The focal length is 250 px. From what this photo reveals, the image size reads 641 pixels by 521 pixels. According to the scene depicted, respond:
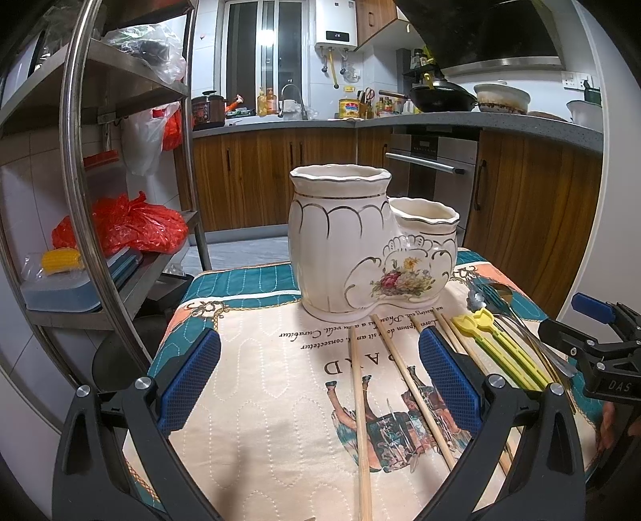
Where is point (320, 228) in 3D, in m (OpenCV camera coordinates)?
(0.002, -0.025, 0.180)

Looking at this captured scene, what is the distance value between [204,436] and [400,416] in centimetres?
13.1

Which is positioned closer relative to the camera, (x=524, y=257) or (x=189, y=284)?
(x=524, y=257)

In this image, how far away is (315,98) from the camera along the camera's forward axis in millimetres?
1752

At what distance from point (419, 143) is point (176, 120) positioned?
1.207m

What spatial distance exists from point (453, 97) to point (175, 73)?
1112mm

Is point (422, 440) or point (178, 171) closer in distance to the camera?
point (422, 440)

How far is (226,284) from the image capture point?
27.4 cm

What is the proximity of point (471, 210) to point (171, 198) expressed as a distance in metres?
1.533

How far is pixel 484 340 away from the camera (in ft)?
0.600

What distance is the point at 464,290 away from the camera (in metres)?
0.266

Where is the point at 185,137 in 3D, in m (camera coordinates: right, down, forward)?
(-0.419, -0.400, 0.628)

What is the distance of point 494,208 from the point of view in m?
0.536

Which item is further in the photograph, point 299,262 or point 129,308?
point 129,308

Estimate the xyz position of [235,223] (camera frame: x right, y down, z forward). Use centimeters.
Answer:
(-55.2, -26.9, 159.2)

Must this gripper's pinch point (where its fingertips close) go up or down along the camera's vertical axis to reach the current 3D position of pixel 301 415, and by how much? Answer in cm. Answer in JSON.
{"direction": "down", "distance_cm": 6.7}

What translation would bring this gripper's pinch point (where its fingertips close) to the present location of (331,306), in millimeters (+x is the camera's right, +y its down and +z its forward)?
(13, 3, 84)

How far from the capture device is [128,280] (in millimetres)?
362

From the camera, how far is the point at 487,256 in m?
0.589

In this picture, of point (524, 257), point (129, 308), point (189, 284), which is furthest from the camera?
point (189, 284)

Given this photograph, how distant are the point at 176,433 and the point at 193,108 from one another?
5.749 ft

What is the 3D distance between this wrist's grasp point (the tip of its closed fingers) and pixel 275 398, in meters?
0.071

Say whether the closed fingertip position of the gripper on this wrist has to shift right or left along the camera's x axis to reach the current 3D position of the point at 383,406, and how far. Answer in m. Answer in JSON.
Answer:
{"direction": "right", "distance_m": 0.046}

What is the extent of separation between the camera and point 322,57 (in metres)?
1.552

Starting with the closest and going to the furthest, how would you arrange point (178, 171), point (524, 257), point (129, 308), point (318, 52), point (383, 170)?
point (383, 170) → point (129, 308) → point (524, 257) → point (178, 171) → point (318, 52)

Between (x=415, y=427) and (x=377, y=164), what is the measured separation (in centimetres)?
131.7

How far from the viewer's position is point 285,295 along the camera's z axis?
263 mm
